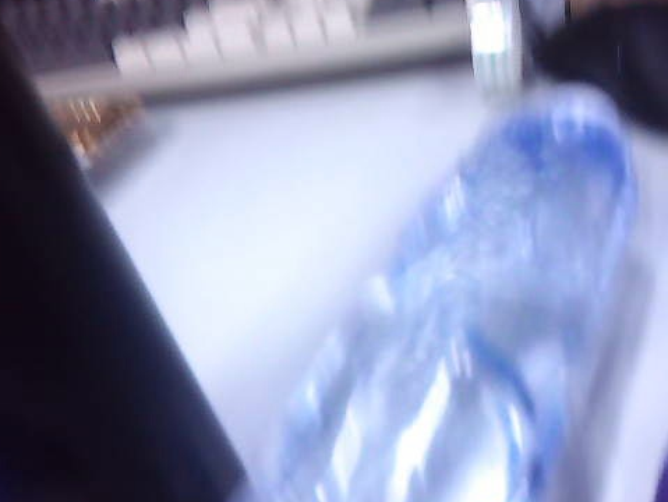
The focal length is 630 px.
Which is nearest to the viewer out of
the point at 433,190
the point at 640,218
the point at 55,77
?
the point at 640,218

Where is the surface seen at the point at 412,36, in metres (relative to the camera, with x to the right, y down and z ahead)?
(0.043, -0.117, 0.347)

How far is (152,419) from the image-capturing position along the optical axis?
0.386 ft

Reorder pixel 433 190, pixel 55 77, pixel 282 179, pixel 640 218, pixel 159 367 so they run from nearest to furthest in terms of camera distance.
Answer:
pixel 159 367, pixel 640 218, pixel 433 190, pixel 282 179, pixel 55 77

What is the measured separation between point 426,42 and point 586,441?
0.249 metres

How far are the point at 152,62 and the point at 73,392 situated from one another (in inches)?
13.30

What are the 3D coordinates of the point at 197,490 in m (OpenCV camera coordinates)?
(-0.027, 0.048, 0.129)

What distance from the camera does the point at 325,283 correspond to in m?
0.240

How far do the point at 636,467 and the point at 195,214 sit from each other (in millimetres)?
223

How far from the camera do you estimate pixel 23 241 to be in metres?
0.093

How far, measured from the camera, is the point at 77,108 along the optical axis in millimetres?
390

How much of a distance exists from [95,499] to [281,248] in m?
0.163

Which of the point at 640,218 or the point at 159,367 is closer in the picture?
the point at 159,367

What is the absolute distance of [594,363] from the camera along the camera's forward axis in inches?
6.99

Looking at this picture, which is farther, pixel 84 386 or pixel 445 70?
pixel 445 70

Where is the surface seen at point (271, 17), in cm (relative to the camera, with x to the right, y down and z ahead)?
(-3.8, -14.2, 39.6)

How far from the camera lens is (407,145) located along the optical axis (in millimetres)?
312

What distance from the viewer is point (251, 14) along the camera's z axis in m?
0.400

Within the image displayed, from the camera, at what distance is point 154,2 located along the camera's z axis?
1.488ft

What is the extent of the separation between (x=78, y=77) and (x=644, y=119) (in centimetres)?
33.5

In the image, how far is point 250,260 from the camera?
0.266 meters

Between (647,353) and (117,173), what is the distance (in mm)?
292
